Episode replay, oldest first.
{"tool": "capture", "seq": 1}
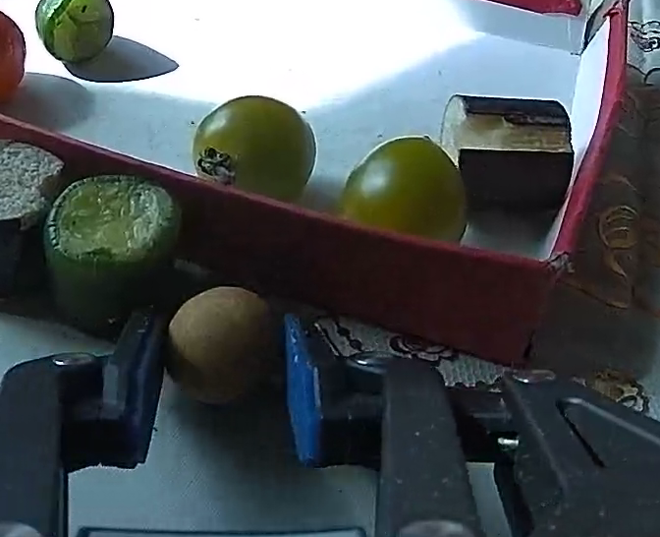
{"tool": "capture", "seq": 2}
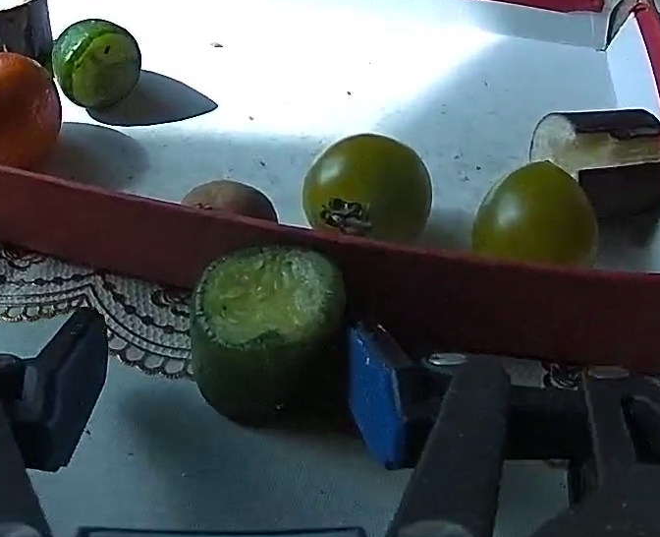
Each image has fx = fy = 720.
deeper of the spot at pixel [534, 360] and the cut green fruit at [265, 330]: the spot at pixel [534, 360]
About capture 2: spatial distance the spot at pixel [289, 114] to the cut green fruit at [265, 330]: 5.1 inches
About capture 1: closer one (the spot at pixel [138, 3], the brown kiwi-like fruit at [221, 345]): the brown kiwi-like fruit at [221, 345]
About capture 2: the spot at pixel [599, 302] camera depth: 6.4 inches
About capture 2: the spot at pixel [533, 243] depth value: 7.0 inches
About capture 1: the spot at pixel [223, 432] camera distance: 6.4 inches
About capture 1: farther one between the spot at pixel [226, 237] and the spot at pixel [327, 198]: the spot at pixel [327, 198]
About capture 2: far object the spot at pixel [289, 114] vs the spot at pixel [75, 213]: the spot at pixel [289, 114]
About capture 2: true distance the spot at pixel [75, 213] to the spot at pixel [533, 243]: 4.5 inches
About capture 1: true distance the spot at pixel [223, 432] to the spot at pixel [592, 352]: 3.8 inches
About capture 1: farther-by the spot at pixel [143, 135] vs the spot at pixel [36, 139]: 2.2 inches
